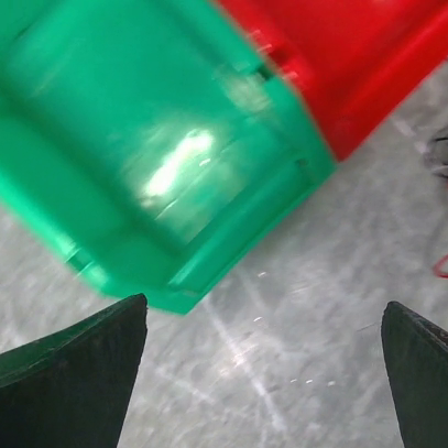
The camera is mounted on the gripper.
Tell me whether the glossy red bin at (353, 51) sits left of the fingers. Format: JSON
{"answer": false}
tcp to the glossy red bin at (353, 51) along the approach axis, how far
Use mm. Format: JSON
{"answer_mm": 169}
